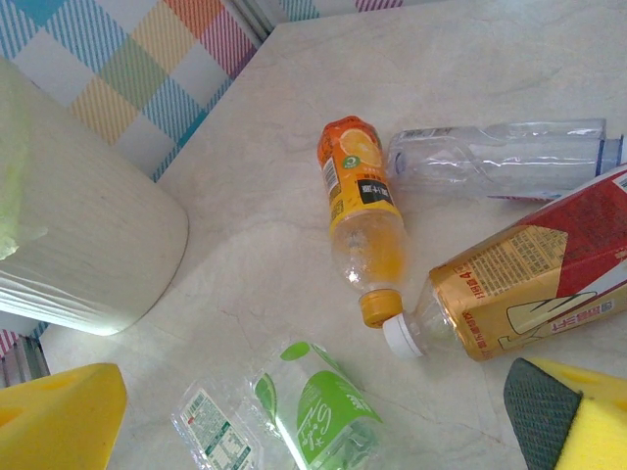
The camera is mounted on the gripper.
Ignoring the half of the frame that the red-and-brown-labelled bottle at pixel column 529, row 283 is in, which half remains to look at, left or right? Left.
If the picture were flipped upside down, would the crushed green-labelled bottle at pixel column 328, row 411 be above the red-and-brown-labelled bottle at pixel column 529, row 283? Yes.
Suppose the crushed green-labelled bottle at pixel column 328, row 411 got nudged directly toward the red-and-brown-labelled bottle at pixel column 529, row 283. Would it move to the left or right in the image? Right.
Does a band rising from the image's bottom edge touch the crushed green-labelled bottle at pixel column 328, row 411 before it touches the orange-labelled bottle at pixel column 361, row 215? Yes.
